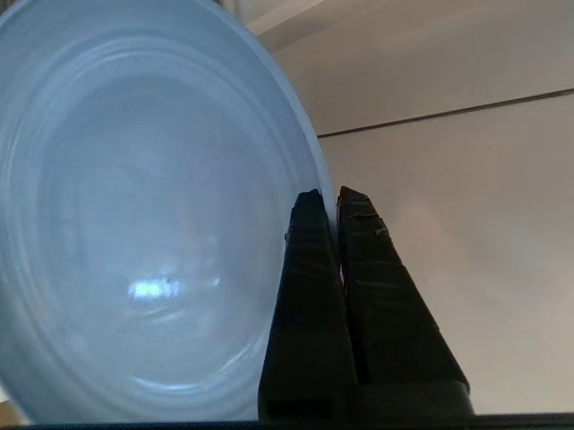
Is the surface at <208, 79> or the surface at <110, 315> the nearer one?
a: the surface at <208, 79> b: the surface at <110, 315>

a

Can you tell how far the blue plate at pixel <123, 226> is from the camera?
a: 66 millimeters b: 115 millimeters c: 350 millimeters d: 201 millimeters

d

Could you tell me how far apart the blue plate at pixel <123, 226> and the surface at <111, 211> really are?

10 millimeters

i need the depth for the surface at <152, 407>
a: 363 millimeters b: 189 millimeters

b

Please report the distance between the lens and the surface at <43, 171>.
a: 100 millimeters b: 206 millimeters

b

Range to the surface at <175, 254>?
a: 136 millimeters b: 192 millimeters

b

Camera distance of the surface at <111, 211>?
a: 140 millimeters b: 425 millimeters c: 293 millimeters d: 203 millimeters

d

